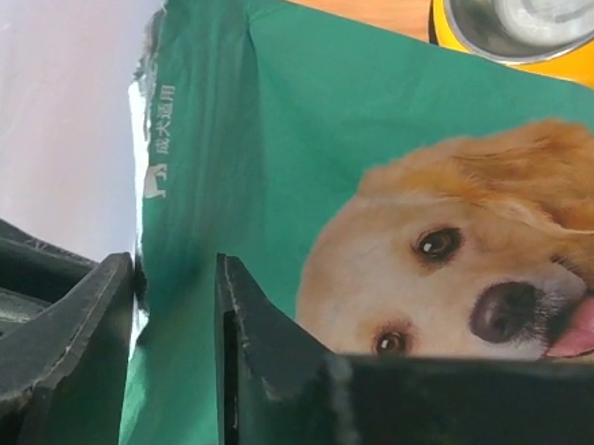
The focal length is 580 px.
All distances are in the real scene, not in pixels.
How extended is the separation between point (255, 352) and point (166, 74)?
0.078m

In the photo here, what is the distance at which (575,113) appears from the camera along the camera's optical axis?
17.5 centimetres

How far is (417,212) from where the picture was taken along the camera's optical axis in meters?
0.176

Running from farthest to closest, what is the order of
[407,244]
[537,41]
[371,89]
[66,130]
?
1. [66,130]
2. [537,41]
3. [407,244]
4. [371,89]

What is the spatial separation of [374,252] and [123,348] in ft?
0.275

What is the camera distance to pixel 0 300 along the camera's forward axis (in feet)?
0.522

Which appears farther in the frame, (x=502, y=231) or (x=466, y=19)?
(x=466, y=19)

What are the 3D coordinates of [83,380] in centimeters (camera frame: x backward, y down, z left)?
(-8.5, 2.4, 3.3)

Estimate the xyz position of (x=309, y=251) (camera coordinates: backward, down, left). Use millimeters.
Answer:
(-177, 8, -3)

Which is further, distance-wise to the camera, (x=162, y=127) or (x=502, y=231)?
(x=502, y=231)

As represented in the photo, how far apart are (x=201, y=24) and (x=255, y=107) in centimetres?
2.6

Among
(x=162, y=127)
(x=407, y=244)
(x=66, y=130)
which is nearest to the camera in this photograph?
(x=162, y=127)

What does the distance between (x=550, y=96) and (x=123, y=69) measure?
30.11 inches

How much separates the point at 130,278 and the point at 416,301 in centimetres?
9.5

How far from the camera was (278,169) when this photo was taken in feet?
0.536

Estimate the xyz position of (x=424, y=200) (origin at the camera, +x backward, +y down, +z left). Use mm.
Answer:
(-175, -7, -35)

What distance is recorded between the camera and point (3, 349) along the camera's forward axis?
79 mm

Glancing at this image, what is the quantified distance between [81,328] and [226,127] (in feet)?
0.241

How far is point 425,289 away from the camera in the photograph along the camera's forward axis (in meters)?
0.191

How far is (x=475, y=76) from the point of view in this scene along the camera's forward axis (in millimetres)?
164

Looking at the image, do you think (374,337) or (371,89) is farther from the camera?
(374,337)

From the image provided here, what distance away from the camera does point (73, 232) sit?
2.705 ft

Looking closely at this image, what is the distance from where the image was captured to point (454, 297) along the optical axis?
7.62 inches
